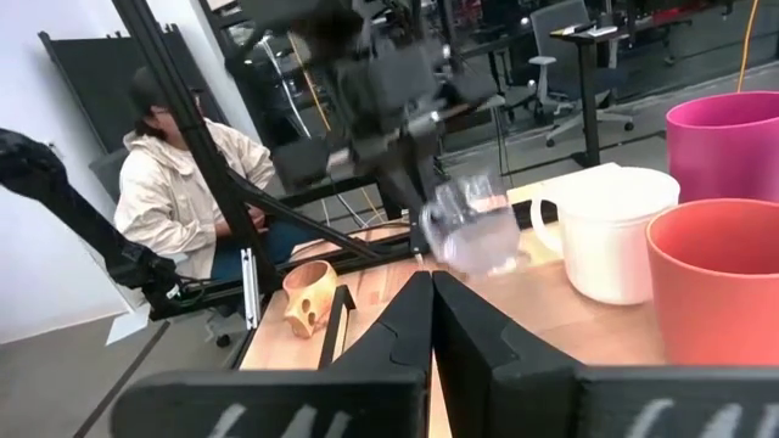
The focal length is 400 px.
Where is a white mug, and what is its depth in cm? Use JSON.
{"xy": [610, 201], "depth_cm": 30.1}
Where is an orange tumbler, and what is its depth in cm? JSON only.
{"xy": [712, 237], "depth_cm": 24.5}
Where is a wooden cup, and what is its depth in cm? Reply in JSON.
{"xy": [309, 285], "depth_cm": 67.2}
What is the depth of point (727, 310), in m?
0.197
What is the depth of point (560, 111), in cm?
369.2
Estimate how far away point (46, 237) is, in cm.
296.9
